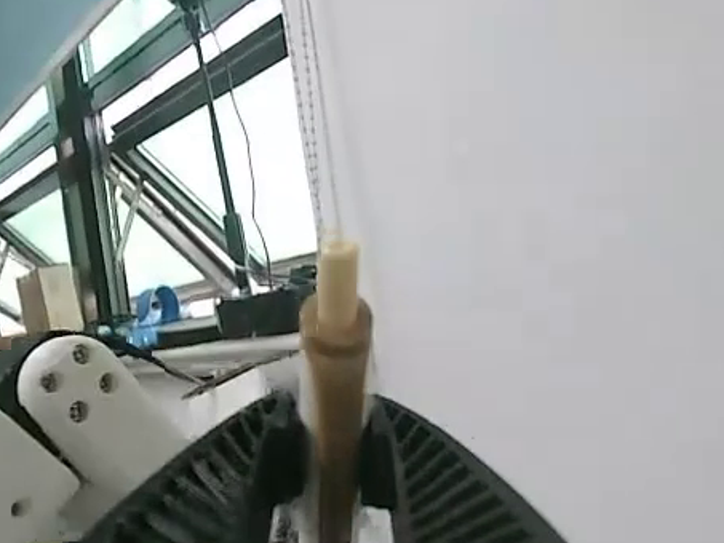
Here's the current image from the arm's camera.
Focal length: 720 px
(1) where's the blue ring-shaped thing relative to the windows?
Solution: It's by the sill, in front of the lower part of the windows.
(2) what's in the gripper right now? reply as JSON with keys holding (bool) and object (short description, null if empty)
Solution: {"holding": true, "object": "brown cylindrical stick with a narrower pale tip"}
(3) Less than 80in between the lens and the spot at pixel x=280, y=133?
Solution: yes
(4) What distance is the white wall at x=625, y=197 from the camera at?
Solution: around 20in
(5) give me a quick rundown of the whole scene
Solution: The camera looks past a black ribbed gripper, which has a brown stick with a pale tip between its fingers, toward a plain white wall on the right. On the left are dark-framed windows, some tilted open, with a black stand, a blue ring-shaped item and a light brown block near the sill. A white robot-like part with visible screws is at the lower left.
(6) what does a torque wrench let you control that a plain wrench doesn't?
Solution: How tightly a fastener is turned
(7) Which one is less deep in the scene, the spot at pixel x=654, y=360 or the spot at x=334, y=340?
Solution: the spot at x=334, y=340
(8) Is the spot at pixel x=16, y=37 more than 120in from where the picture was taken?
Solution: no
